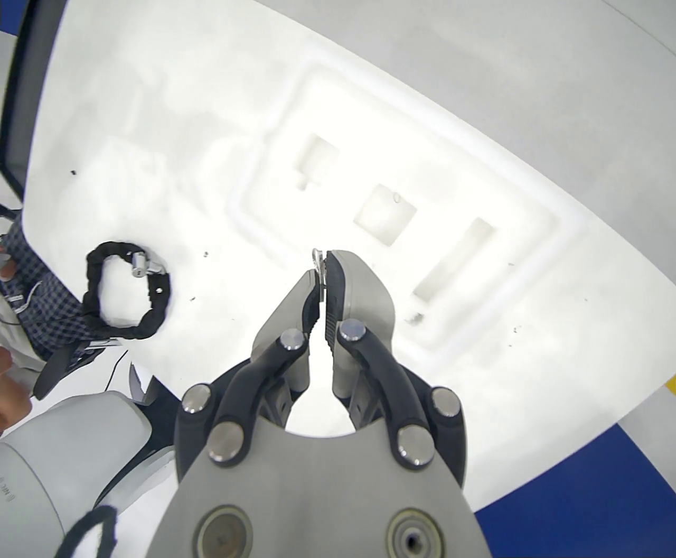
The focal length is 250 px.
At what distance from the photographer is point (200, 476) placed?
53mm

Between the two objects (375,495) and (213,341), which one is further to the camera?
(213,341)

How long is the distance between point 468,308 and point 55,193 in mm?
725

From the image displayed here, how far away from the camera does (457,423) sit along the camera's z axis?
0.065m

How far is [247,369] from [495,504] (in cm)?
46.2

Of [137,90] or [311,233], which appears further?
[137,90]

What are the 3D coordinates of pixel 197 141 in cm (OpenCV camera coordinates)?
(-17.9, -17.1, 33.7)

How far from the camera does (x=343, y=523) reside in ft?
0.149

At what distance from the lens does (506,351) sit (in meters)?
0.278

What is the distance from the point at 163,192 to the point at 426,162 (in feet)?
1.212

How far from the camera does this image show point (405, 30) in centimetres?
24.1

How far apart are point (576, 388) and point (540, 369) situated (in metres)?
0.047

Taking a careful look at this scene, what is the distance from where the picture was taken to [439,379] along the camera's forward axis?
1.017ft

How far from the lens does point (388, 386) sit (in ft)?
0.226

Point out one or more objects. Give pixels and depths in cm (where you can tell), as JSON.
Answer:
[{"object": "key", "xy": [317, 257]}, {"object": "tray", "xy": [343, 173], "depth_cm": 26.2}]

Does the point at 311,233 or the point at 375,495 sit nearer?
the point at 375,495

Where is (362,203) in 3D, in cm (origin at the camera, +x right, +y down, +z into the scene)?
(3.4, -6.7, 26.3)

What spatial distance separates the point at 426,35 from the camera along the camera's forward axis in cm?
23.6
